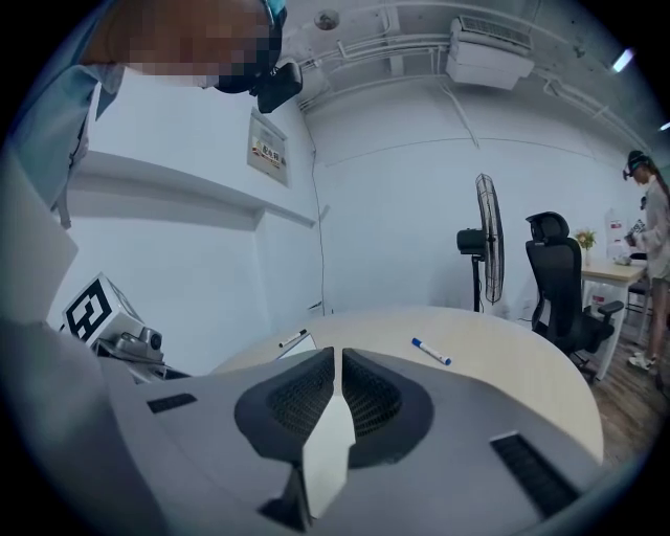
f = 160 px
point (317, 154) depth from viewpoint: 1.60 m
point (335, 150)–point (467, 206) distance: 1.50 m
point (335, 150) distance from lens: 1.54 m
point (458, 203) depth from viewpoint: 1.23 m
point (332, 307) z-depth: 1.64 m
point (458, 203) / point (317, 154) distance: 1.60 m
lens-to-point (361, 303) distance: 1.59 m
